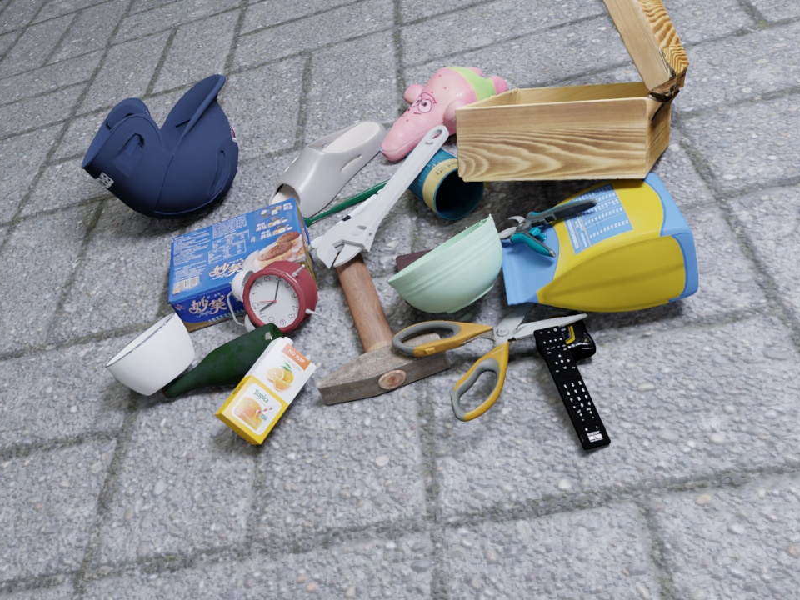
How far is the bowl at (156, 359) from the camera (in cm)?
101.4
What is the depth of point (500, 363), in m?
0.852
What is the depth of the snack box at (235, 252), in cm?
113.3
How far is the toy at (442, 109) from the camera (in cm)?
126.8
